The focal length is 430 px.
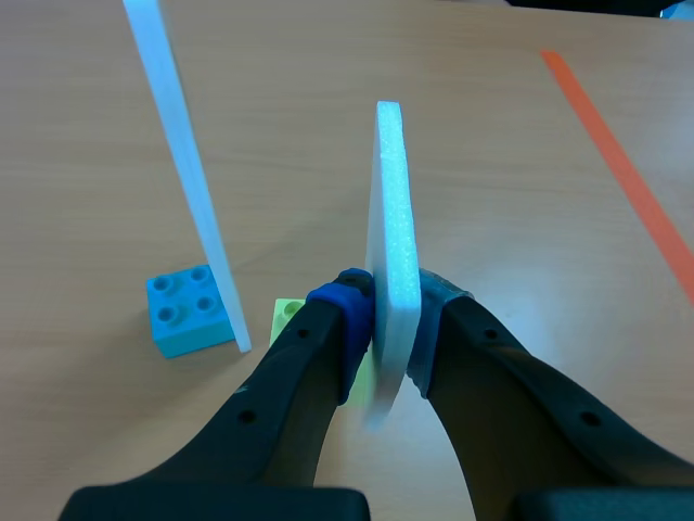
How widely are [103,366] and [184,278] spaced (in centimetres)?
5.4

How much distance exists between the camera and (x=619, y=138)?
0.307 meters

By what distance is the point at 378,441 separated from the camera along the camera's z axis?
17.5cm

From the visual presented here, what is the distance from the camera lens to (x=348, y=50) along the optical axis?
1.132ft

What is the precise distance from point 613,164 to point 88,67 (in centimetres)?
37.7

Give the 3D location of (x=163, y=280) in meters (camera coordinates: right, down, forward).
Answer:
(-0.078, 0.005, 0.178)

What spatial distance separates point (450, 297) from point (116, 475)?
0.477 ft

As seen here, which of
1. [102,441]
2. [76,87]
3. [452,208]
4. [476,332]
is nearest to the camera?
[476,332]

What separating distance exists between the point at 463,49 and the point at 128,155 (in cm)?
28.1

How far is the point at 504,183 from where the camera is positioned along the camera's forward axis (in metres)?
0.269

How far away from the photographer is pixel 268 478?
5.9cm

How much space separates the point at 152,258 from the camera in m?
0.217

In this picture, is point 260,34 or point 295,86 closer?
point 295,86

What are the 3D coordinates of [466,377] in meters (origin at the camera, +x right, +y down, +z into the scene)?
(0.025, 0.023, 0.091)

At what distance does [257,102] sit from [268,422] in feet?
0.903

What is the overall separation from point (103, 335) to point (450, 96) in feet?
0.912

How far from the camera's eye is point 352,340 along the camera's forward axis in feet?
0.349

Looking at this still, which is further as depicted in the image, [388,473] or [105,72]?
[105,72]

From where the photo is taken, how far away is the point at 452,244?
0.237 meters

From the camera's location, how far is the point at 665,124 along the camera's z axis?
1.056 ft

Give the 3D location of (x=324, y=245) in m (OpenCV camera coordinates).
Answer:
(-0.014, -0.012, 0.230)

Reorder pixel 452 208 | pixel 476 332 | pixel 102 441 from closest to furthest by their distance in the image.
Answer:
pixel 476 332, pixel 102 441, pixel 452 208
